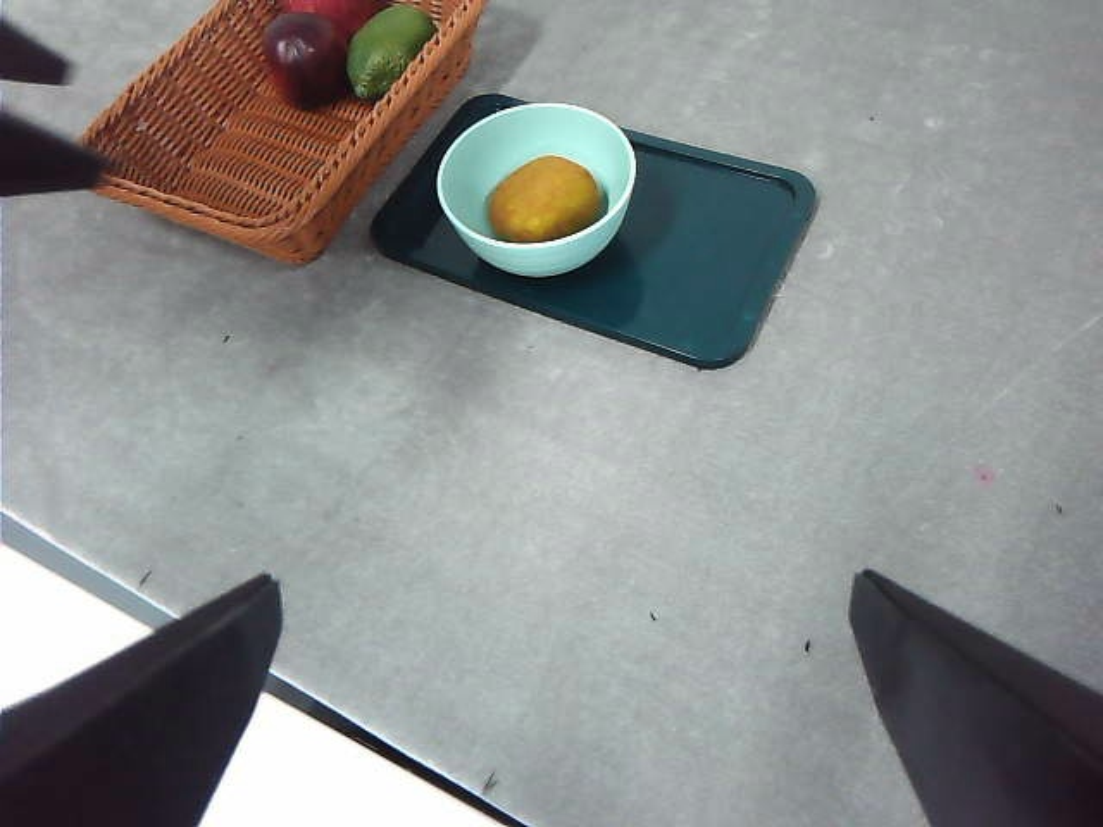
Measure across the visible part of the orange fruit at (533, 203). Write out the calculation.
True size ≈ 6.9 cm
Edges: (490, 221), (594, 180)
Size in the image = √((594 − 490)² + (221 − 180)²) = 112 px
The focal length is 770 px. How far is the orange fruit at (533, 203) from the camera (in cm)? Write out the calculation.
Depth = focal length × true size ÷ size in the image = 770 × 6.9 ÷ 112 = 47.4 cm
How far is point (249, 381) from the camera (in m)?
0.482
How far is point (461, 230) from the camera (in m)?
0.448
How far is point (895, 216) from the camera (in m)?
0.500
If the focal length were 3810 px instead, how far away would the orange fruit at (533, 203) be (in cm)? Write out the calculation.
Depth = focal length × true size ÷ size in the image = 3810 × 6.9 ÷ 112 = 234.7 cm
